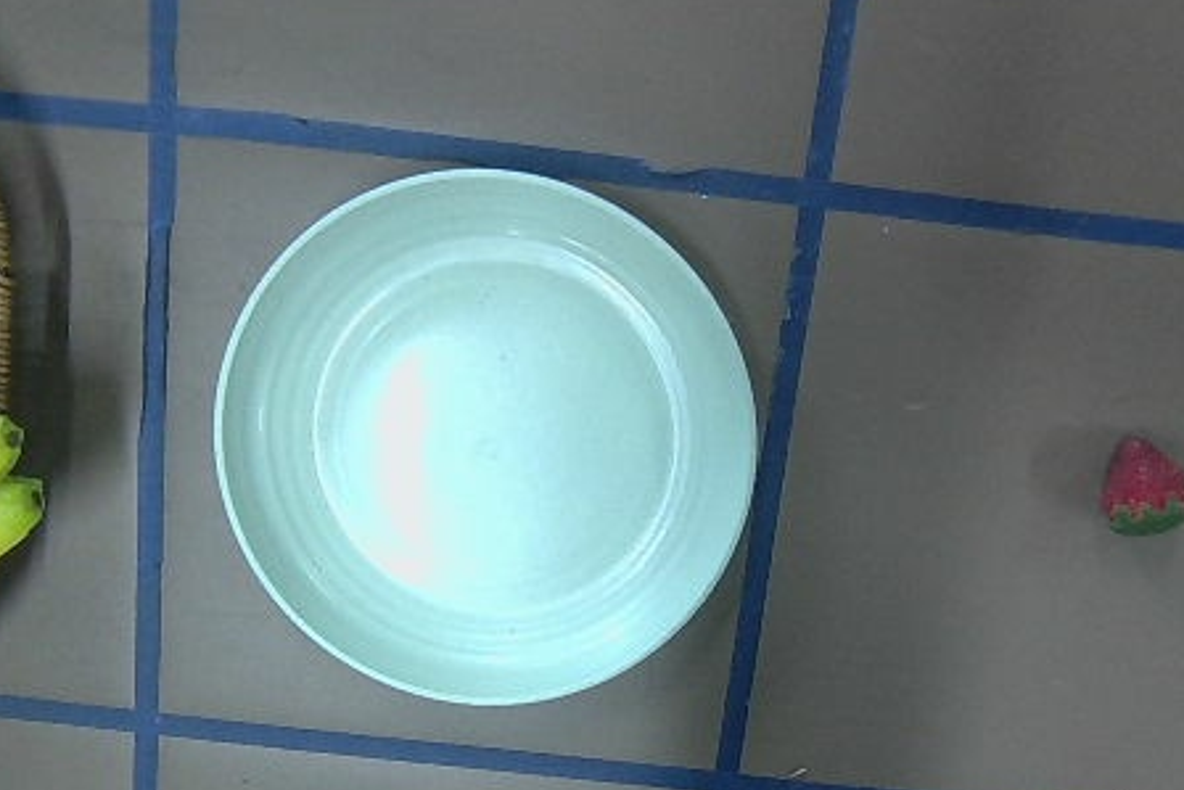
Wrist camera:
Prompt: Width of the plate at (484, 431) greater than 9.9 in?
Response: No

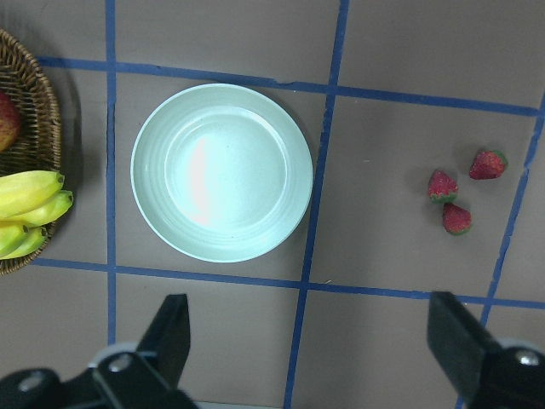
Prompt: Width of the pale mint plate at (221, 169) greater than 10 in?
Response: No

